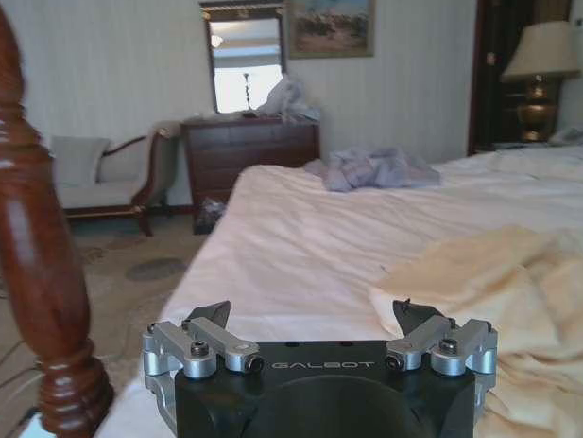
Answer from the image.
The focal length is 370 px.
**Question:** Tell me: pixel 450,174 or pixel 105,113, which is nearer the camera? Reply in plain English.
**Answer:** Comparing pixel 450,174 and pixel 105,113, the smaller distance from the camera belongs to pixel 450,174.

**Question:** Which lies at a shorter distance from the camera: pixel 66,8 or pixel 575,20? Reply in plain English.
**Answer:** Of pixel 66,8 and pixel 575,20, nearest the camera position is pixel 575,20.

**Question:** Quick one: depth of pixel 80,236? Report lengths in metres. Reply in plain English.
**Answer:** By my estimate, pixel 80,236 is 3.11 meters from the camera.

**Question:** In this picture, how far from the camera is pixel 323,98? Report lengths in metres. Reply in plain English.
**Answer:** The distance between the lens and pixel 323,98 is 3.54 meters.

